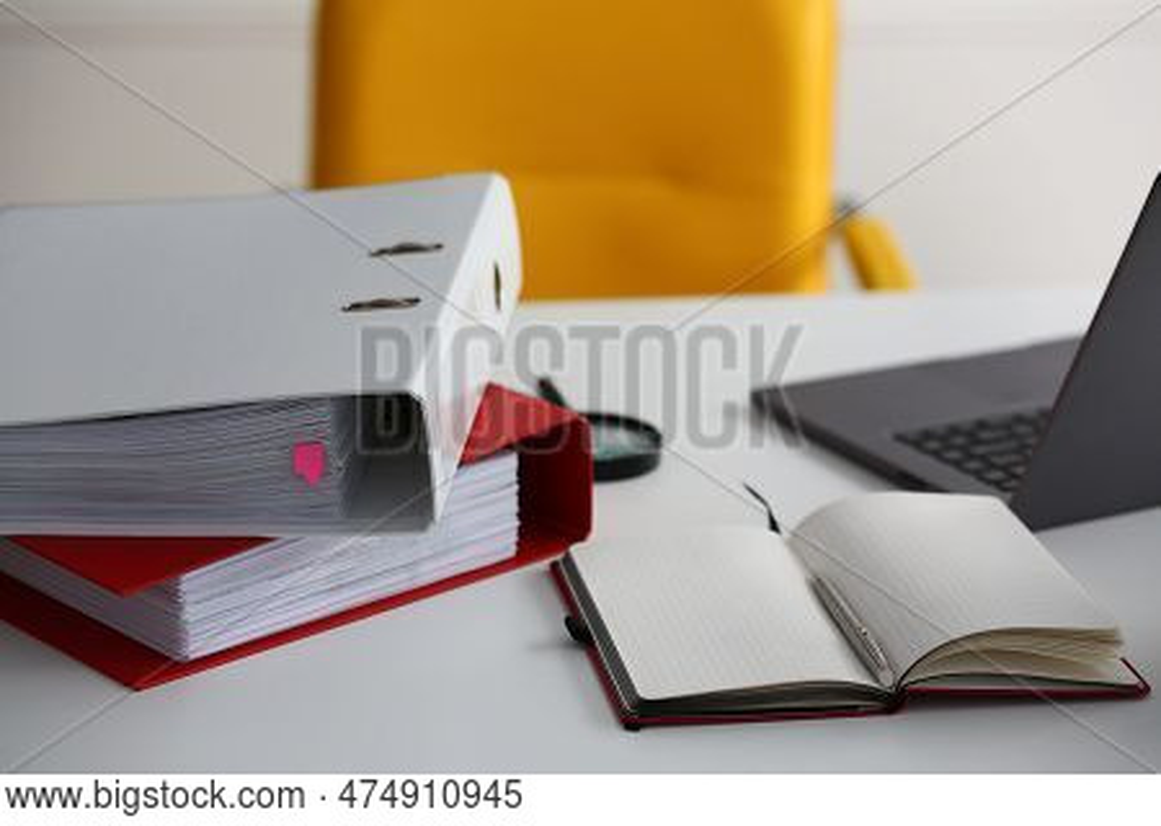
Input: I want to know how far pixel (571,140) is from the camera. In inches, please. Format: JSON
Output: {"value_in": 77.4}
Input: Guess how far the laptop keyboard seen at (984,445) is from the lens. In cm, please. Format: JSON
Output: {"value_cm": 147.3}
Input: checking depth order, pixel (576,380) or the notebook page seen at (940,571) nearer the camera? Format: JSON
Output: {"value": "notebook page seen at (940,571)"}
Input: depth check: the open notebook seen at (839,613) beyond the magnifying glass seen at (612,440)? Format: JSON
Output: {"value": false}
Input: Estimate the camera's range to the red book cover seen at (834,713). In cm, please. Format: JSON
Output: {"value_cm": 117.3}
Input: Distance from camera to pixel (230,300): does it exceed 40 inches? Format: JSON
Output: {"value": true}
